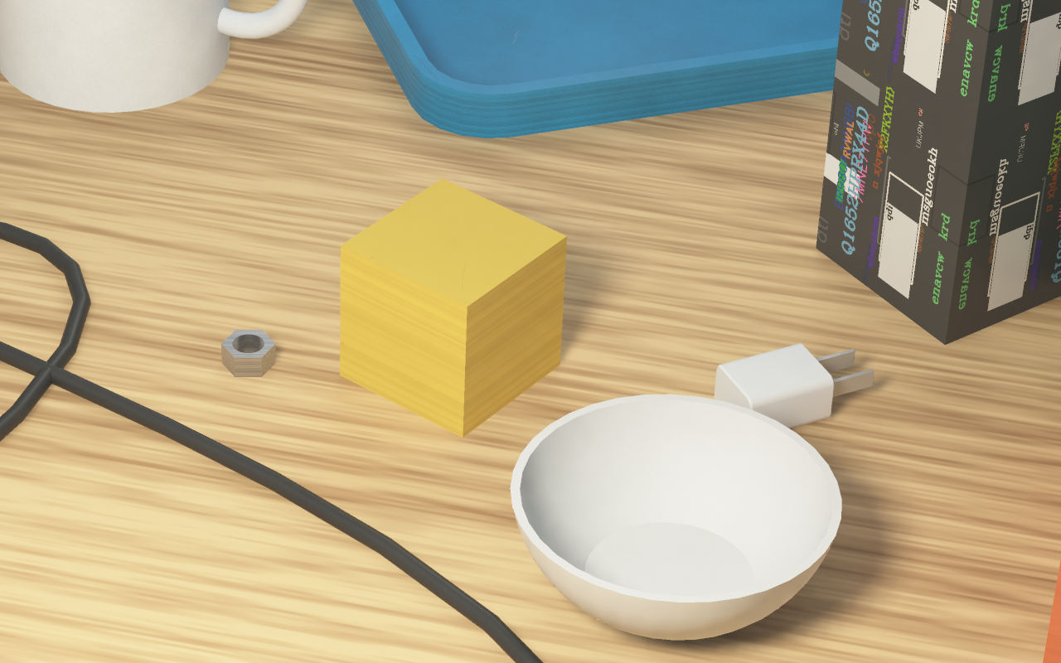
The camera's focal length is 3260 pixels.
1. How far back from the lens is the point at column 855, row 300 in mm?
About 1167 millimetres.
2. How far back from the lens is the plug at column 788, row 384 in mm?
About 1094 millimetres.
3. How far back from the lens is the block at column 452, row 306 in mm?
About 1066 millimetres.
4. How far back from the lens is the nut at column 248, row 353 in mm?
About 1113 millimetres.
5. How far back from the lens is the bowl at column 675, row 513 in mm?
About 1055 millimetres.
